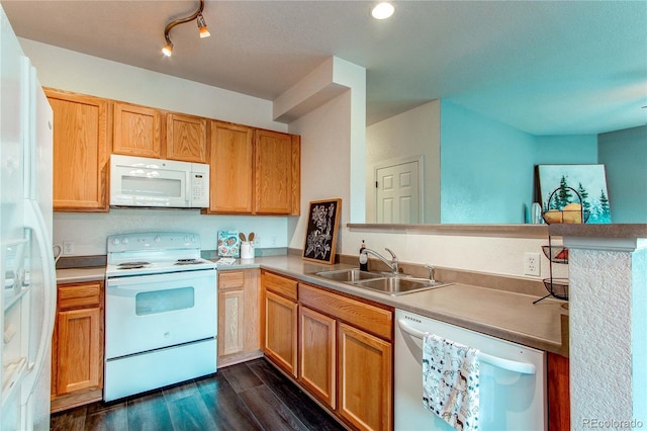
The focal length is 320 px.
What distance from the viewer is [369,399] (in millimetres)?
1677

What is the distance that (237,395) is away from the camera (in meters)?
2.25

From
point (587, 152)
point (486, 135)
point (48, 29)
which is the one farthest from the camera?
point (587, 152)

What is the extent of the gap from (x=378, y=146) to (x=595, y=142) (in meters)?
3.49

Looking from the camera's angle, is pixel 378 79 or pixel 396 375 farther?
pixel 378 79

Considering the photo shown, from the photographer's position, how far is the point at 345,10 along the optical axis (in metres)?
2.06

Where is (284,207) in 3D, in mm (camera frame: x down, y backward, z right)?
(-81, -3363, -415)

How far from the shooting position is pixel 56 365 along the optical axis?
2.00 meters

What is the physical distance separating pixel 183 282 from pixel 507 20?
299 cm

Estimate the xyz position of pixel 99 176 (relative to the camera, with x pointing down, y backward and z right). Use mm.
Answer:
(-298, -2414, -1715)

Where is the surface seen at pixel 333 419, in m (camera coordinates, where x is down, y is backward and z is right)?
(1.27, -1.97, 0.06)

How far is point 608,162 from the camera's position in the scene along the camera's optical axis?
4.71m

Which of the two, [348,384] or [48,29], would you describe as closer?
[348,384]

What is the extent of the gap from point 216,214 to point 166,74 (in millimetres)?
1412

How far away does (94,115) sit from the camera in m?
2.39

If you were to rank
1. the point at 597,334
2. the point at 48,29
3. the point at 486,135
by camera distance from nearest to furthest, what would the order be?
the point at 597,334, the point at 48,29, the point at 486,135

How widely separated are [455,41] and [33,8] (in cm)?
294

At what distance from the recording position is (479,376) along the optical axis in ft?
3.77

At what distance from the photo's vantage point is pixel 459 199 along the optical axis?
367 cm

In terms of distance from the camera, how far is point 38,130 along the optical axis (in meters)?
1.20

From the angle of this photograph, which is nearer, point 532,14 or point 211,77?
point 532,14

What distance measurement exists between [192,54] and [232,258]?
1.83 meters

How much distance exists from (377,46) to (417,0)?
546 millimetres
